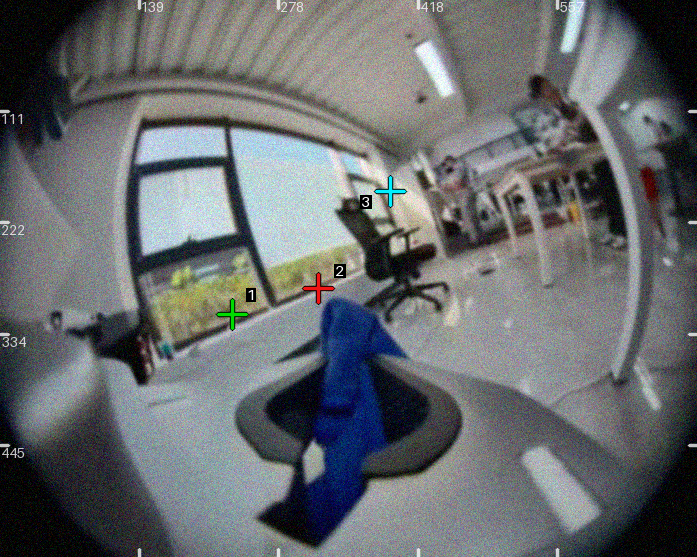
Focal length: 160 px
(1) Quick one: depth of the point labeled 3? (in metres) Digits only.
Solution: 2.83
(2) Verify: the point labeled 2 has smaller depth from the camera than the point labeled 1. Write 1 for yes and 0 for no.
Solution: 0
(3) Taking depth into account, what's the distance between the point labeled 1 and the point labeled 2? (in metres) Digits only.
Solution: 0.81
